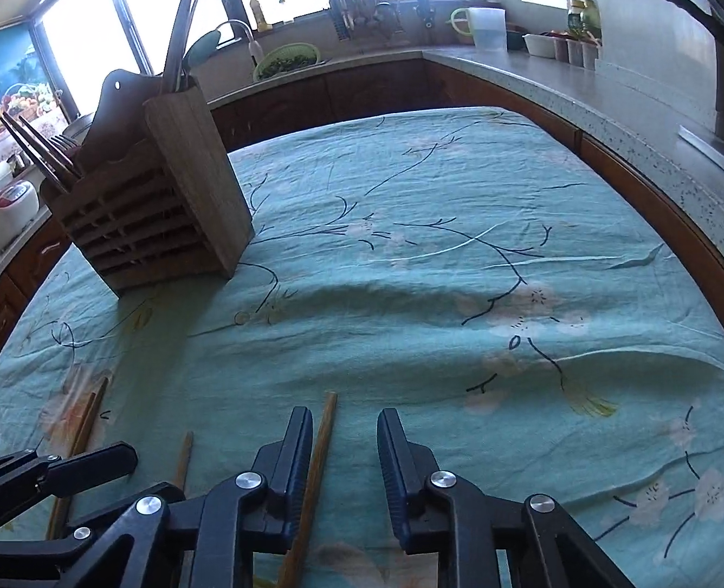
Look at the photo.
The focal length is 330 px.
Looking at this photo, what's the depth of the spot at (459, 294)?
15.7 centimetres.

Depth to the spot at (143, 422), please.
13.9 centimetres.

What depth does the camera see the spot at (244, 76) at?
147.8 centimetres.

